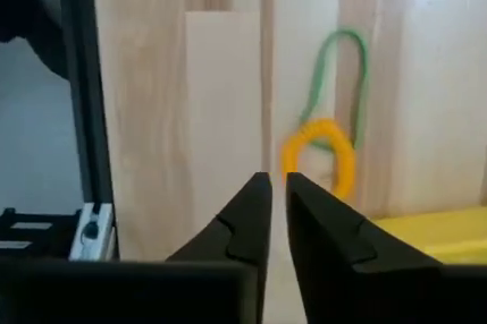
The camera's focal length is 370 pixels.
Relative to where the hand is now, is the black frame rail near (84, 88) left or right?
left
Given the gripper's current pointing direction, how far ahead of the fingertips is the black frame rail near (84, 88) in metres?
0.126 m
